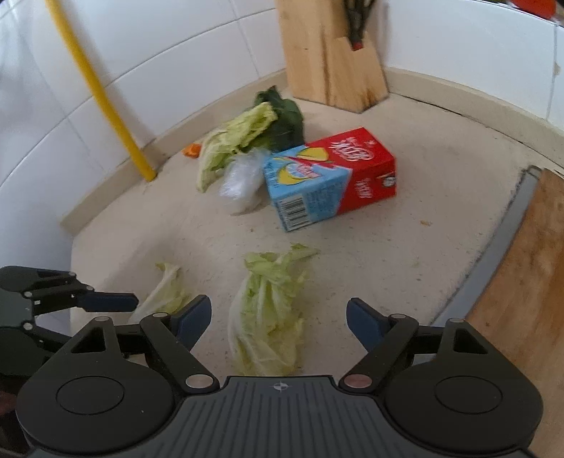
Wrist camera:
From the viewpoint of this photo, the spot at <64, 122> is 11 in away.
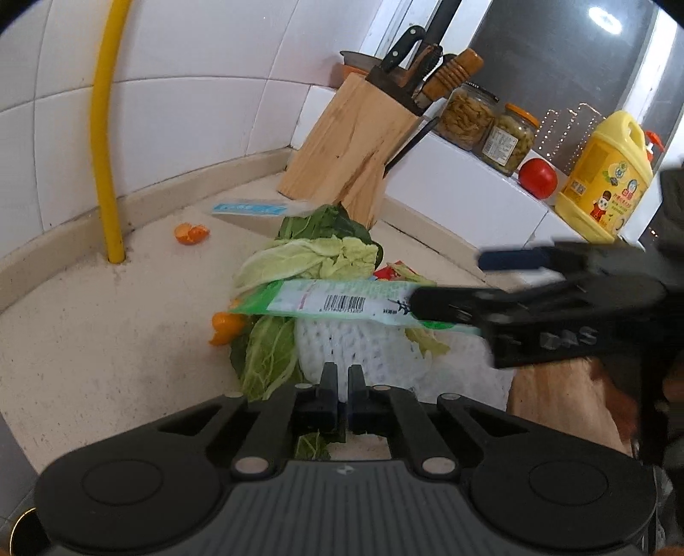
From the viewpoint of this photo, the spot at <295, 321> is 9 in away.
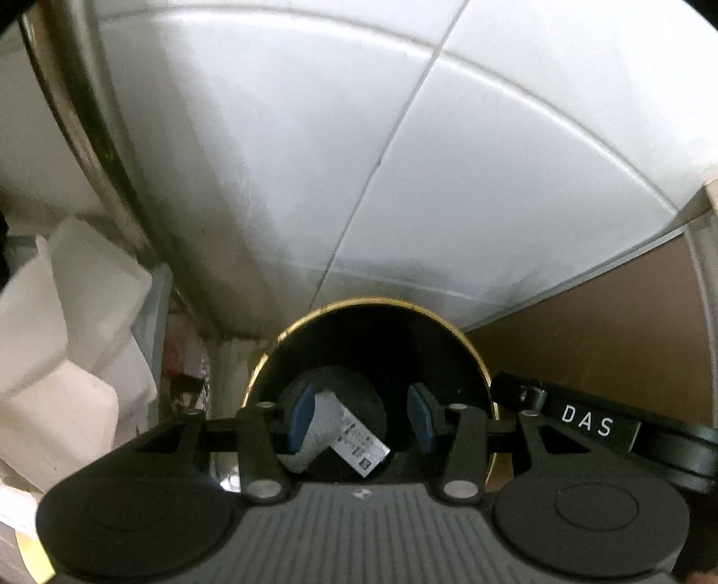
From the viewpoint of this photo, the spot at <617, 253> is 9 in away.
